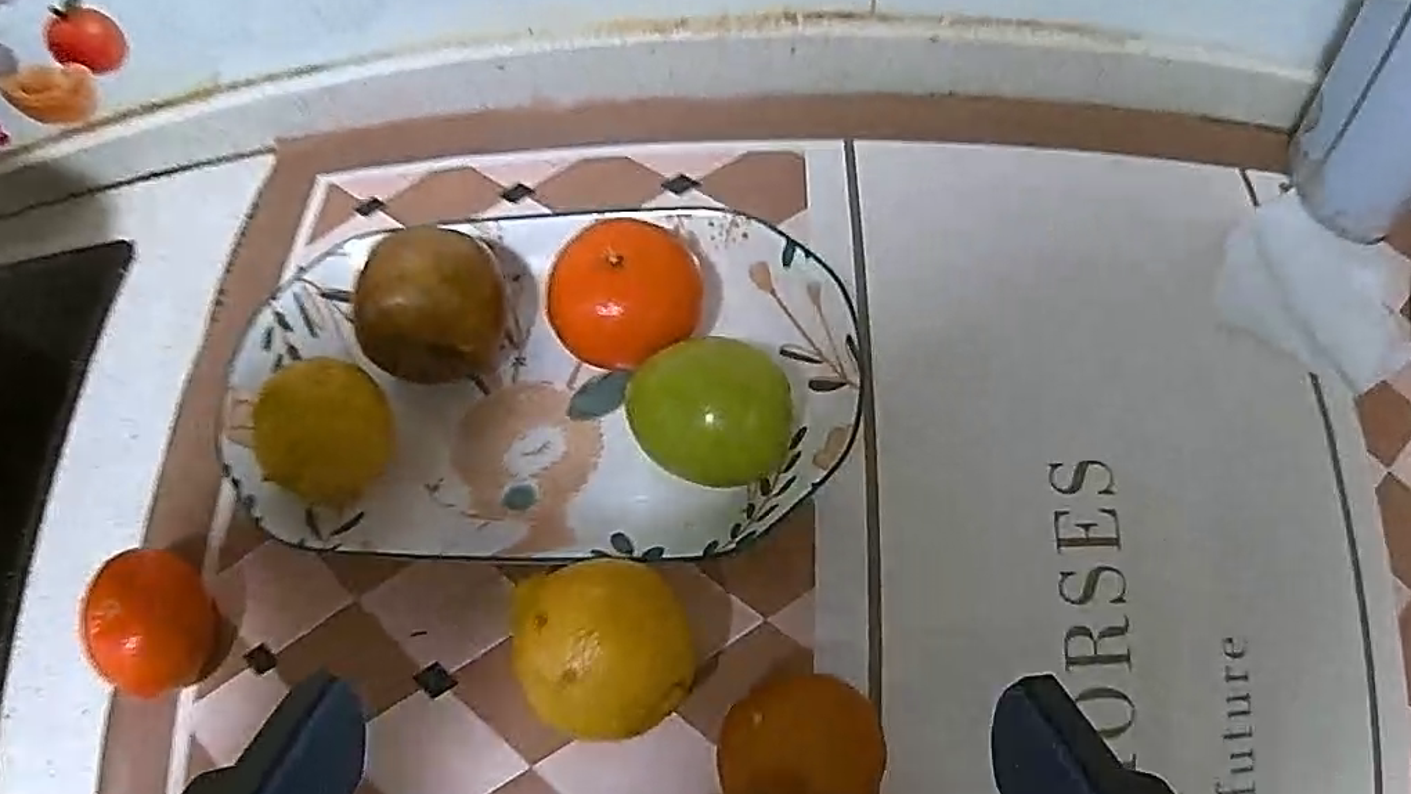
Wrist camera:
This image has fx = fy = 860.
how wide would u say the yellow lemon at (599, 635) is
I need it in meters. around 0.056 m
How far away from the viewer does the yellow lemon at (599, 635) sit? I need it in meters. around 0.259 m
